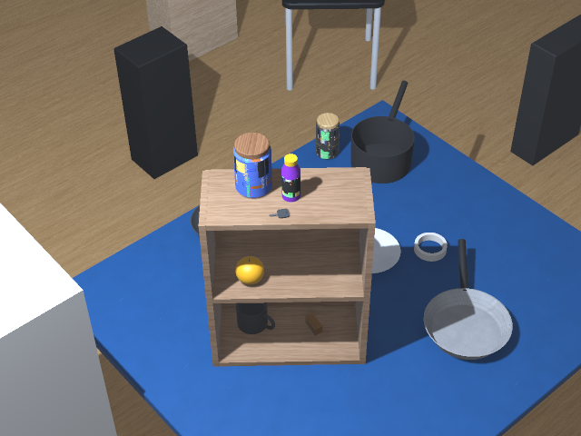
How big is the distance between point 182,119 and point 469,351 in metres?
1.81

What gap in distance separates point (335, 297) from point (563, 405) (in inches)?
49.01

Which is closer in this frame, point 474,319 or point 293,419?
point 293,419

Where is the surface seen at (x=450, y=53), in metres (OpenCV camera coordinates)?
(0.761, -0.782, 4.774)

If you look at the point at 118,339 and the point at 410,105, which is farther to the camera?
the point at 410,105

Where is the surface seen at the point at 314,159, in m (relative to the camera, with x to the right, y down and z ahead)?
(0.078, -0.191, 3.280)

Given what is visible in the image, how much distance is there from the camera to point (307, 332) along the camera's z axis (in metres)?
2.75

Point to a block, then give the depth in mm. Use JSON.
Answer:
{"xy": [313, 323], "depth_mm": 2738}

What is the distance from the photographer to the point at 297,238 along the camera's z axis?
2.62 metres

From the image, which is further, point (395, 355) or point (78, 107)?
point (78, 107)

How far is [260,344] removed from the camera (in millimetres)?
2721

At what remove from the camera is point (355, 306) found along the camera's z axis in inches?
110.79

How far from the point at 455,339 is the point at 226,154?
1790mm

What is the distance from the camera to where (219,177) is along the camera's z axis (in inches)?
95.74

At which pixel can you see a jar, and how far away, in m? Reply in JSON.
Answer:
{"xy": [252, 164], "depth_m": 2.299}

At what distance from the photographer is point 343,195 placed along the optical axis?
238.3 cm

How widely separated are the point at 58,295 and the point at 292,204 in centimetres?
57.5

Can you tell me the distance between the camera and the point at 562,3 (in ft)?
16.63

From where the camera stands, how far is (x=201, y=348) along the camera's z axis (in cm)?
273.4
